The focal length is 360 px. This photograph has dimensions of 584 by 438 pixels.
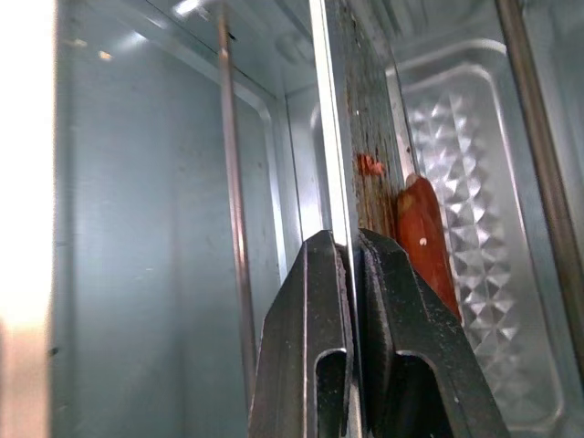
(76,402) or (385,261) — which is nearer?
(385,261)

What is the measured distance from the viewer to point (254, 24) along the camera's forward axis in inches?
7.66

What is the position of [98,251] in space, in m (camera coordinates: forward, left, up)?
(0.156, 0.083, -0.014)

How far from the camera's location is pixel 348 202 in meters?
0.082

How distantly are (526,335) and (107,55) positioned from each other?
27.1 centimetres

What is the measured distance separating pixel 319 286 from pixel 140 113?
0.170 meters

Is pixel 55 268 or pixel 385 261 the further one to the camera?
pixel 55 268

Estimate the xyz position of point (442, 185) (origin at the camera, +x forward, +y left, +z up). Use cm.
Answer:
(22.4, -9.7, 2.1)

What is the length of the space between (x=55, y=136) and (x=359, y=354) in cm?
14.7

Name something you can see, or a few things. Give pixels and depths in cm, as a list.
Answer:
- reddish sausage [428,237]: 15.8 cm
- silver sausage tray [474,183]: 21.6 cm

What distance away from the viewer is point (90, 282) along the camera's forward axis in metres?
0.151

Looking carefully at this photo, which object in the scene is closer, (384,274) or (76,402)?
(384,274)

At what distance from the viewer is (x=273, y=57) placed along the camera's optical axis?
0.740 feet

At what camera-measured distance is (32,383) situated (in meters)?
0.124

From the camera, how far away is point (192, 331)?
0.643 feet

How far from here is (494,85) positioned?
0.210 metres

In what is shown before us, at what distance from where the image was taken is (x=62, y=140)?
0.150 metres

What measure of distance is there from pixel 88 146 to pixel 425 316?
15.9 cm
